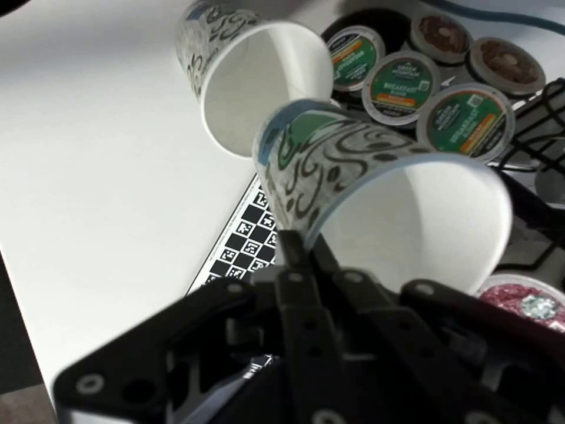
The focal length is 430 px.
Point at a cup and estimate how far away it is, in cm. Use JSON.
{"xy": [270, 68], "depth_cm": 30.7}
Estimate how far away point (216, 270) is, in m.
0.52
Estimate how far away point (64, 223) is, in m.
0.41
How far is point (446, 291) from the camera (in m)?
0.12
